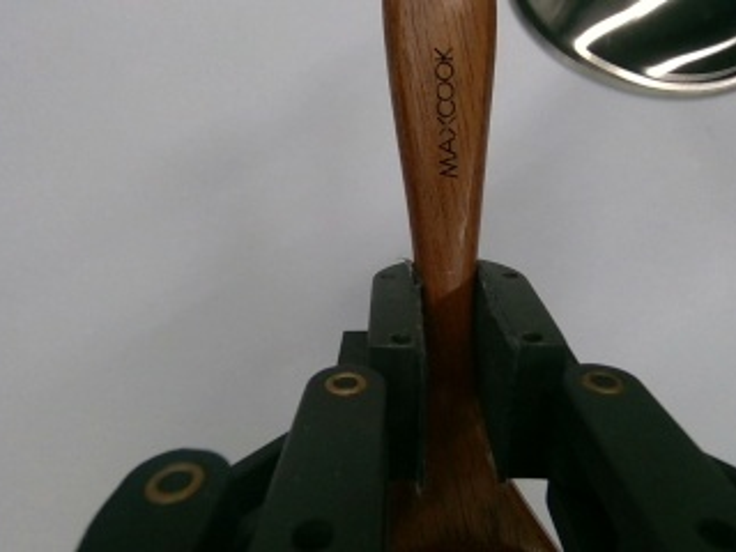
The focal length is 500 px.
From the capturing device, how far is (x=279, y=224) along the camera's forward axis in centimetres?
20.5

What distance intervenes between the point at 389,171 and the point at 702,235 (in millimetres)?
132

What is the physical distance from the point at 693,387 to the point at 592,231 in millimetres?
69

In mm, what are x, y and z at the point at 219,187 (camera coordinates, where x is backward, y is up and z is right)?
(-212, 37, -62)

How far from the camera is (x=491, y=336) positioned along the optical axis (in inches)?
3.39

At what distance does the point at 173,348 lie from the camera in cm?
18.6

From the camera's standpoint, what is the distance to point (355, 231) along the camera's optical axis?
0.20 meters

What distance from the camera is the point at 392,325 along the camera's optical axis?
84mm

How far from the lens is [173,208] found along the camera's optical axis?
0.21m

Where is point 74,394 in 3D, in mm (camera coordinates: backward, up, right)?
(-181, -42, -104)

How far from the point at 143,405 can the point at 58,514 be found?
4.1 cm

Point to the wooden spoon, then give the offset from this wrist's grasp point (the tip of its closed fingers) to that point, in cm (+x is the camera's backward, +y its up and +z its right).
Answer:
[440, 139], offset (2.1, 3.3, -0.2)

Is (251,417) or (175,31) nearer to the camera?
(251,417)

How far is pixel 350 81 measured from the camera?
233 mm

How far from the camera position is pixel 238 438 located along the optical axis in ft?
0.57

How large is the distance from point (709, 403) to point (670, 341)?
2.5 cm

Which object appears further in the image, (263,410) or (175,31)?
(175,31)

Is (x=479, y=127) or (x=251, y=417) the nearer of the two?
(x=479, y=127)
